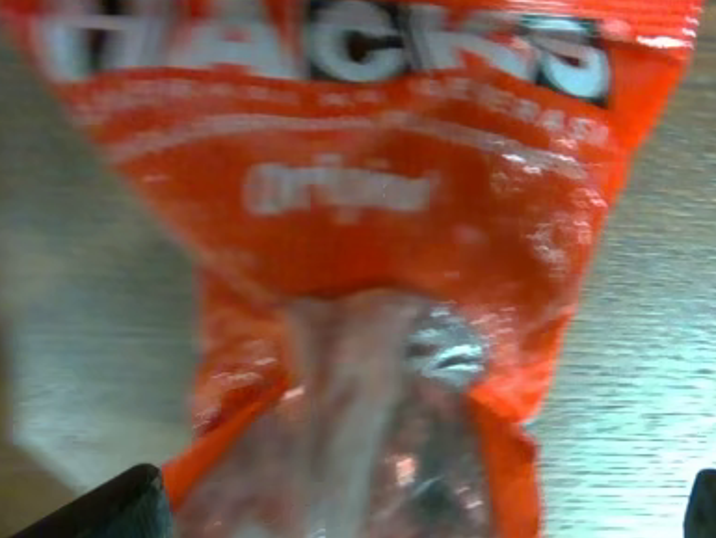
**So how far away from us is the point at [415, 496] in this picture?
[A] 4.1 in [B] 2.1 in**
A

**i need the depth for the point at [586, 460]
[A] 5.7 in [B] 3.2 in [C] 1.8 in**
A

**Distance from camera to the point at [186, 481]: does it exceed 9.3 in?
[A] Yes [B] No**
B

